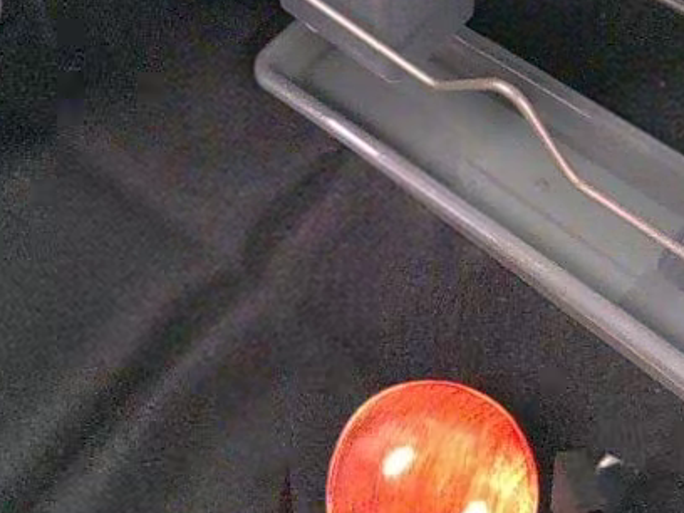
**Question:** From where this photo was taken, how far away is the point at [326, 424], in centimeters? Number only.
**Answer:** 22.9

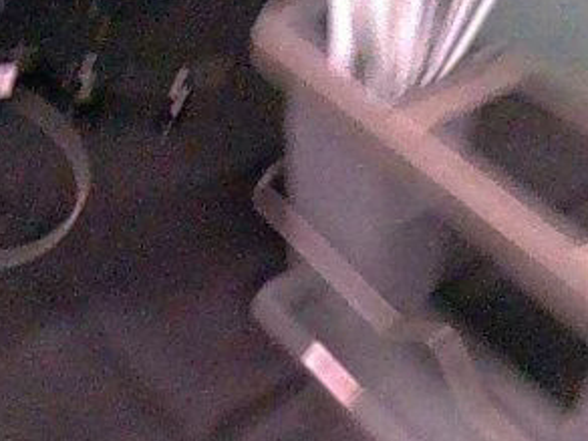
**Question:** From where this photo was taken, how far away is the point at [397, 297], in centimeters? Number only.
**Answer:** 34.5

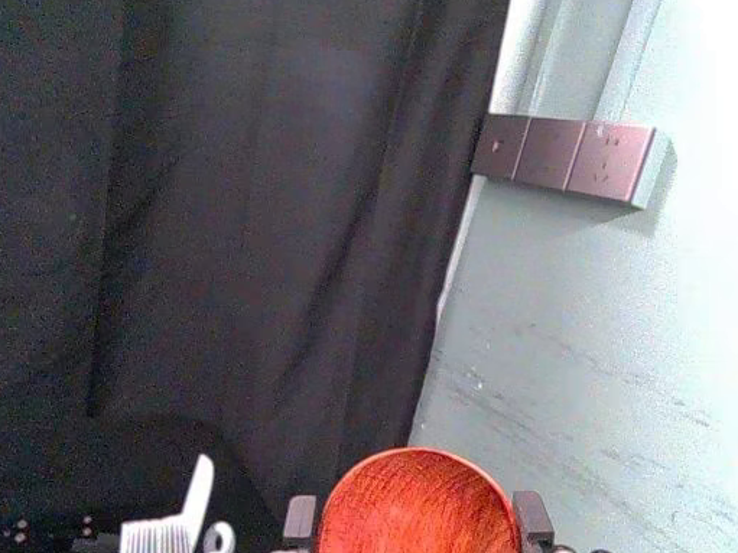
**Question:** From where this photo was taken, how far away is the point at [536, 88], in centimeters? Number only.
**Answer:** 81.9

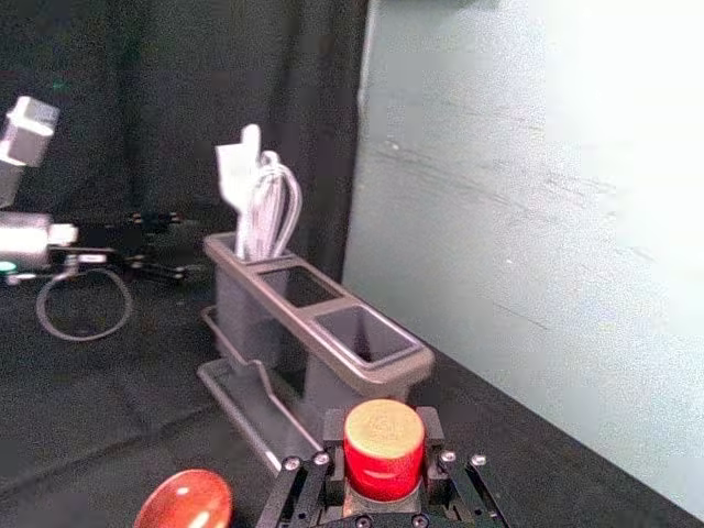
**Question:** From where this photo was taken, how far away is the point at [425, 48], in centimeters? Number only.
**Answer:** 85.1

